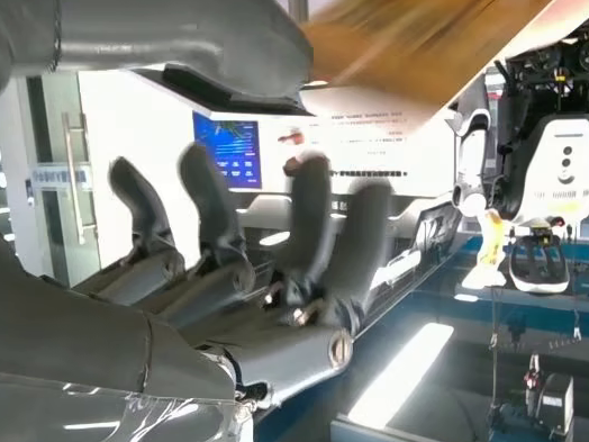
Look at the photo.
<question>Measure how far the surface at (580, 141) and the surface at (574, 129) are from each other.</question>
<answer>4.6 cm</answer>
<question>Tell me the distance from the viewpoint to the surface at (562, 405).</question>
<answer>179.0 cm</answer>
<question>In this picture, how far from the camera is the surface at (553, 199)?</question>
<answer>174.2 cm</answer>
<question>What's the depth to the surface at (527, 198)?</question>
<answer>174.7 cm</answer>
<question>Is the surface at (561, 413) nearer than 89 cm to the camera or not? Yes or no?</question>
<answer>no</answer>
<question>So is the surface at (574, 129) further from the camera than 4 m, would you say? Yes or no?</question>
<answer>no</answer>
